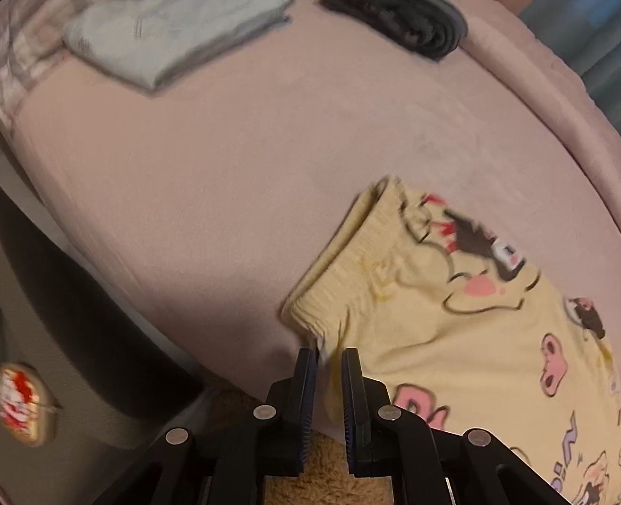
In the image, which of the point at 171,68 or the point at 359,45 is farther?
the point at 359,45

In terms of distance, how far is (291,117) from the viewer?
0.207 metres

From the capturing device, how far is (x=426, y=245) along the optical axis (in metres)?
0.159

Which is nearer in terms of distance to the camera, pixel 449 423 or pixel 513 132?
pixel 449 423

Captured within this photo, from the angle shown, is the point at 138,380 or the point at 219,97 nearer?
the point at 138,380

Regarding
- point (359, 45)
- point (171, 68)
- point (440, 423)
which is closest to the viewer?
point (440, 423)

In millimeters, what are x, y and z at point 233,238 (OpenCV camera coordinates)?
(-43, -8, 158)

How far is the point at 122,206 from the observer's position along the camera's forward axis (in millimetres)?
149

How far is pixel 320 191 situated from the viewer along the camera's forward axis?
0.185 meters

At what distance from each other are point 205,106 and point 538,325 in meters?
0.315

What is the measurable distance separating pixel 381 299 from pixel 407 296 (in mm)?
18

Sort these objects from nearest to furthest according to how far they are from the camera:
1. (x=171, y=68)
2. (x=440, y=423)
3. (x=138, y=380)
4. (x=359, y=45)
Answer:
(x=440, y=423)
(x=138, y=380)
(x=171, y=68)
(x=359, y=45)

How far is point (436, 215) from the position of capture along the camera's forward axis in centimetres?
16.8

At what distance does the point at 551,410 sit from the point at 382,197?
0.233 meters

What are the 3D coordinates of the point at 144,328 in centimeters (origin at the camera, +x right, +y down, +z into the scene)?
(-10.8, 4.5, 16.2)

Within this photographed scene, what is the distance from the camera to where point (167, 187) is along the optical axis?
16.0cm

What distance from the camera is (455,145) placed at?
0.256 m

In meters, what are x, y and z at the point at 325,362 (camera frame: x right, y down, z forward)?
(0.006, 0.050, 0.127)

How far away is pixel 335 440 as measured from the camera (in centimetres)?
13.8

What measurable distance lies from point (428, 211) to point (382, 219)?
0.036 m

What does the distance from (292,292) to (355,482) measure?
0.119 metres

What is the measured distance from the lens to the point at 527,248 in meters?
0.232

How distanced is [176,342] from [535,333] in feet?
0.839
